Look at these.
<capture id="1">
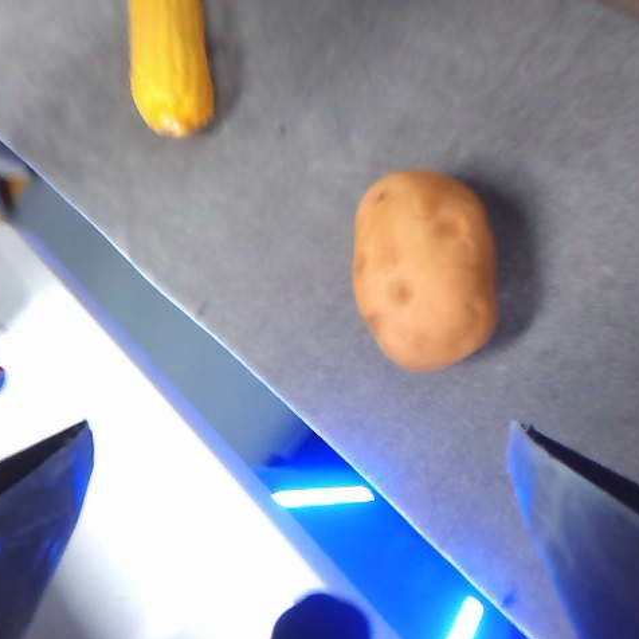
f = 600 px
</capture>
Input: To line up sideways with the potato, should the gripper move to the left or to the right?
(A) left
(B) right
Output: (B)
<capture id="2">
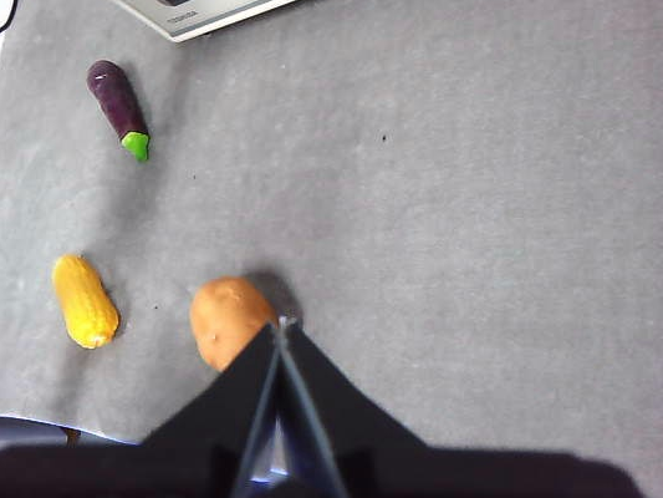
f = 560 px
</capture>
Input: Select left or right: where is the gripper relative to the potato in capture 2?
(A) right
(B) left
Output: (A)
